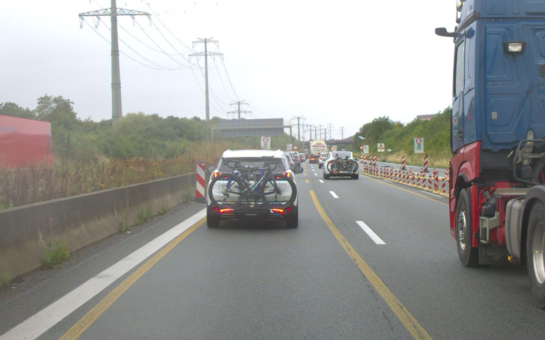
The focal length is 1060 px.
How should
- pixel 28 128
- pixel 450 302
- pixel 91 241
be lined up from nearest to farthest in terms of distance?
pixel 450 302 → pixel 91 241 → pixel 28 128

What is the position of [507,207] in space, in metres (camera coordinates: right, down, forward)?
(2.77, 0.44, 12.55)

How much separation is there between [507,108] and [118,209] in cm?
908

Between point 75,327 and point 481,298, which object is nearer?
point 75,327

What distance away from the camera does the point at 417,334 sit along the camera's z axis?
8969 millimetres

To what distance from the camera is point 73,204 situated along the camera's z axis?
620 inches

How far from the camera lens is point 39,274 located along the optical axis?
1280 cm

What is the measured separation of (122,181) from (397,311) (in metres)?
11.8

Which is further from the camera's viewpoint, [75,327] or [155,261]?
[155,261]

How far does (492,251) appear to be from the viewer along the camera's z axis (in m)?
12.8

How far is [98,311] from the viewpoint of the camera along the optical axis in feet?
33.4

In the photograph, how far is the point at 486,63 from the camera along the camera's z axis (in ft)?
42.4

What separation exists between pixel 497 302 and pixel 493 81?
289 cm

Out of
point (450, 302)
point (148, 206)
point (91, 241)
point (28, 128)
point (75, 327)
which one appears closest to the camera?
point (75, 327)

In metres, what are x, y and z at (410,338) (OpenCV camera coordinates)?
(1.14, 1.39, 8.77)

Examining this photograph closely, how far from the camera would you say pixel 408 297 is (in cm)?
1145

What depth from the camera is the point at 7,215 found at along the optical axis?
1225 centimetres

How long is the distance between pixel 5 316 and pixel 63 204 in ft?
17.7

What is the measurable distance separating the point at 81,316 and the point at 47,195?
18.6 ft

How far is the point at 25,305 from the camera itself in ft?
34.7

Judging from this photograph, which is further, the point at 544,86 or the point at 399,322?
the point at 544,86

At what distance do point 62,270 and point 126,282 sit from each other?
1.59m

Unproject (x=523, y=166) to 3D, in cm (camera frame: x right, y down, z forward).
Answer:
(300, -4, 1269)
